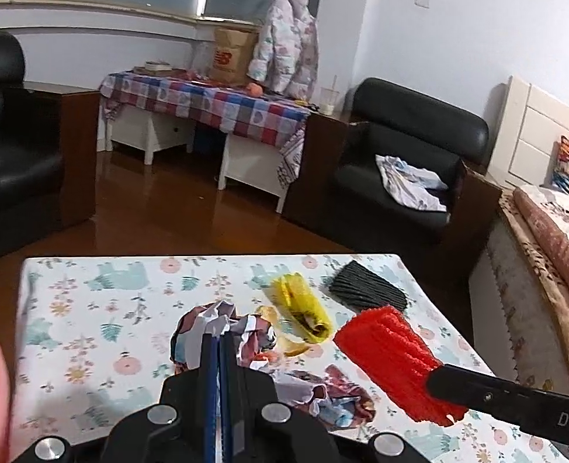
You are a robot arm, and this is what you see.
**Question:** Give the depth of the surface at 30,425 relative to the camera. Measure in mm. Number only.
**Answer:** 181

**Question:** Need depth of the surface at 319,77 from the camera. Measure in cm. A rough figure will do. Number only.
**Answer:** 203

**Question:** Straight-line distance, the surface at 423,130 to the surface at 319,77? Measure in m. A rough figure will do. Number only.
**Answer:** 0.68

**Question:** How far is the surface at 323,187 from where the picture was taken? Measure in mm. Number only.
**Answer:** 1631

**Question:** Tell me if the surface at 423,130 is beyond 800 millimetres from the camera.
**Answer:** Yes

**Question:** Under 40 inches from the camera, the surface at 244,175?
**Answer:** No

